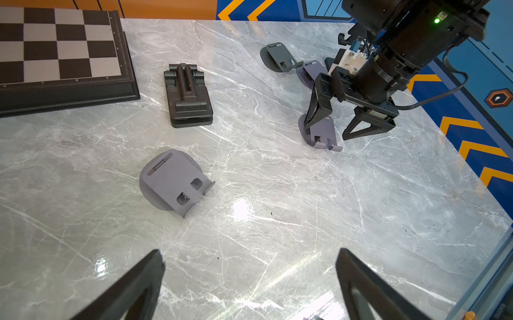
How far are the tips of the gripper jaws from the dark stand seen at 191,112?

approximately 24.7 centimetres

what move, relative to the hand itself, reaches the chessboard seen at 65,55

left by 26.5 centimetres / up by 9.5 centimetres / forward by 22.8 centimetres

Is the grey stand seen at 173,181 at a distance of less than 25 centimetres from the tips of the gripper fingers?

yes

